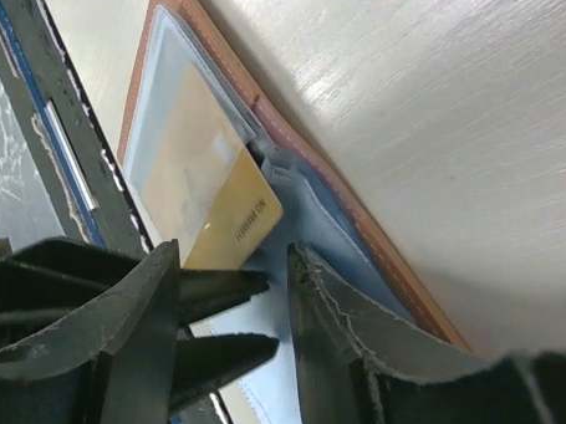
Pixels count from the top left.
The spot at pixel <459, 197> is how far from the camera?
11.5 cm
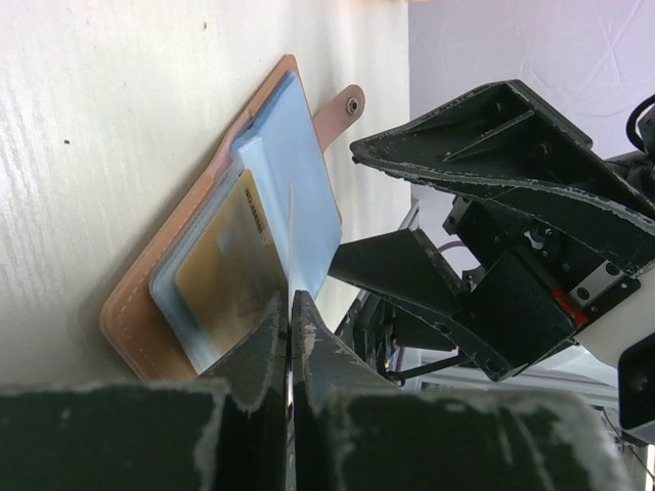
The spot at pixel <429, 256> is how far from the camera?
27.0 cm
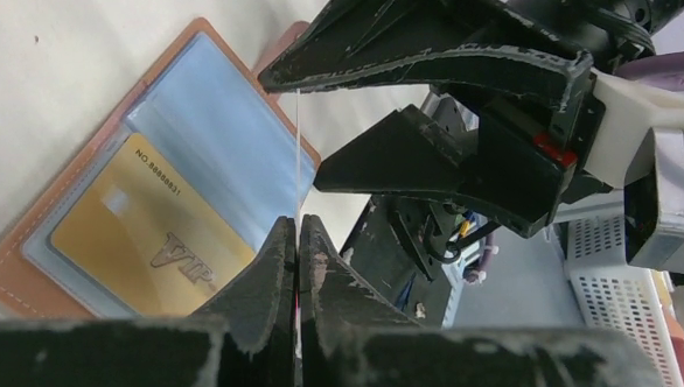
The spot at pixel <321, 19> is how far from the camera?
21.4 cm
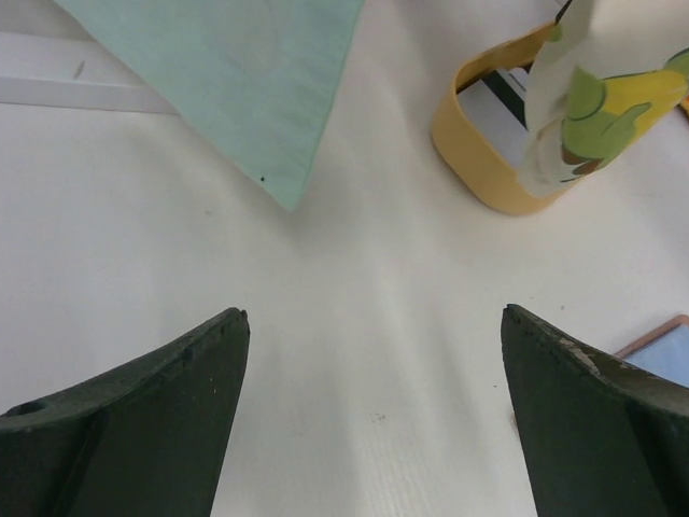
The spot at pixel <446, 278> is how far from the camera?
26.8 cm
